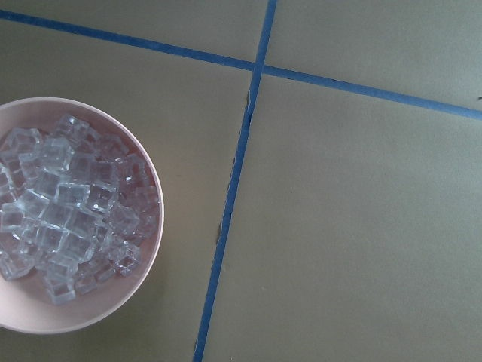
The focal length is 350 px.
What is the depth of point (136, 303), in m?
0.39
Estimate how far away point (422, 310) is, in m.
0.40
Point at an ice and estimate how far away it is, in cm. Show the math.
Location: (22, 139)
Edge pixels: (24, 128), (24, 152)
Size in pixels = 152 - 128 = 24 px
True size ≈ 2.3 cm
Distance = focal length * true size / size in pixels = 350 * 2.3 / 24 = 33.5 cm
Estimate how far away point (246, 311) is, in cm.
39.5
